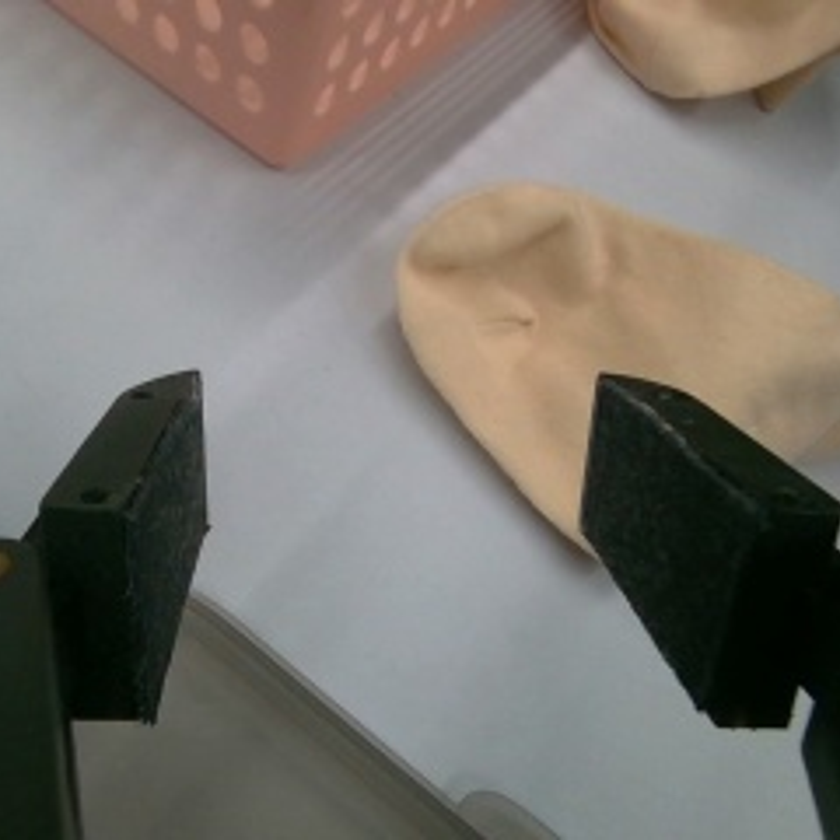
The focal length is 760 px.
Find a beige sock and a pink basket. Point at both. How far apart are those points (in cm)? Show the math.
Beige sock: pixel (554, 288), depth ≈ 20.2 cm
Pink basket: pixel (281, 68), depth ≈ 18.8 cm
Difference across the image ≈ 8.9 cm
Depth difference = 20.2 - 18.8 = 1.4 cm
Straight-line distance = √(difference across the image² + depth difference²) = √(8.9² + 1.4²) = 9.0 cm
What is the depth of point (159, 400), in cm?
9.9
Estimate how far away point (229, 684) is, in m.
0.15
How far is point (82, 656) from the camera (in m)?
0.08
